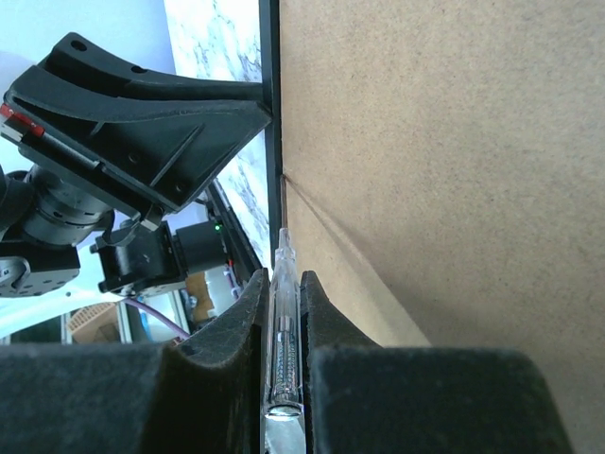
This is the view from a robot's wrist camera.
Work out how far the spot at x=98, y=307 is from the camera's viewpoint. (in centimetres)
241.0 cm
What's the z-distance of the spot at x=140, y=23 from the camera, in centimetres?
52.4 cm
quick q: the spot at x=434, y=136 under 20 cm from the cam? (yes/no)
Yes
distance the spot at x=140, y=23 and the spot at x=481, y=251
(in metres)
0.595 m
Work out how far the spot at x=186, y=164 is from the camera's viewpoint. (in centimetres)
21.2 cm
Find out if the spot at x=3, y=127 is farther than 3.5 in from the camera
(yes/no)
Yes
